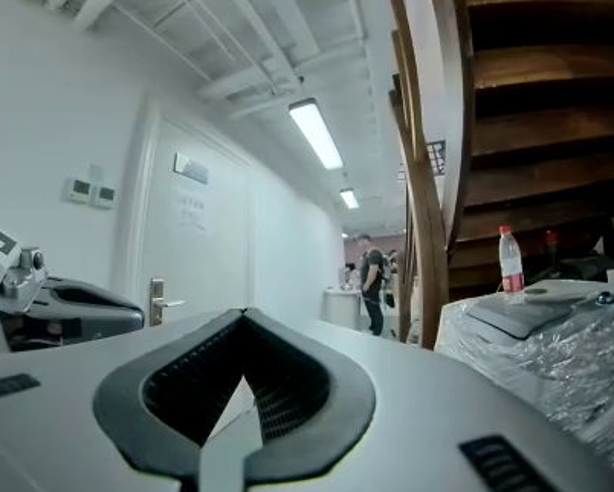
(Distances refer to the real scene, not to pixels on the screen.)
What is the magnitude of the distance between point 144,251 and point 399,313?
314.8 cm

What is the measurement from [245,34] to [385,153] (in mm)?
1986

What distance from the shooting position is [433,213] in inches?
50.91

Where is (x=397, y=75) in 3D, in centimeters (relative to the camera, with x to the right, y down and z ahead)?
(62.7, -101.1, 119.4)

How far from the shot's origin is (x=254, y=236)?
5.982 feet

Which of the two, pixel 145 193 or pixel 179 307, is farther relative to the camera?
pixel 179 307

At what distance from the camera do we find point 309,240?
3.25 m

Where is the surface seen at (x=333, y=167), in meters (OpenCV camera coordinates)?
(0.306, -0.821, 2.386)

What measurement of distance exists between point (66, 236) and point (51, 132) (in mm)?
401

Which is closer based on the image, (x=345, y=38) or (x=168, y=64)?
(x=168, y=64)

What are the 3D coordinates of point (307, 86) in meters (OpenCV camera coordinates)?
(0.059, -1.215, 1.524)

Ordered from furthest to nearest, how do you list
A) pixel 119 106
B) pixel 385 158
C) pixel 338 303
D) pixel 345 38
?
1. pixel 338 303
2. pixel 385 158
3. pixel 345 38
4. pixel 119 106

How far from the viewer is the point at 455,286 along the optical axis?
1422 mm

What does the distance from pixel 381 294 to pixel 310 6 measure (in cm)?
353.2

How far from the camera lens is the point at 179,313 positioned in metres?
1.11

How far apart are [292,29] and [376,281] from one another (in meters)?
3.33

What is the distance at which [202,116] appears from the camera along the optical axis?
123.5 centimetres

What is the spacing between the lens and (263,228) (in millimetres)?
2007

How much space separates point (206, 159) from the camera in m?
1.30

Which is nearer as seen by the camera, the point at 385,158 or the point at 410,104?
the point at 410,104

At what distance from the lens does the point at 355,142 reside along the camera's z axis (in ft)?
8.21

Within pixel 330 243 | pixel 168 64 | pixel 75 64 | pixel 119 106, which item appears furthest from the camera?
pixel 330 243

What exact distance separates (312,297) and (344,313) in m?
0.64
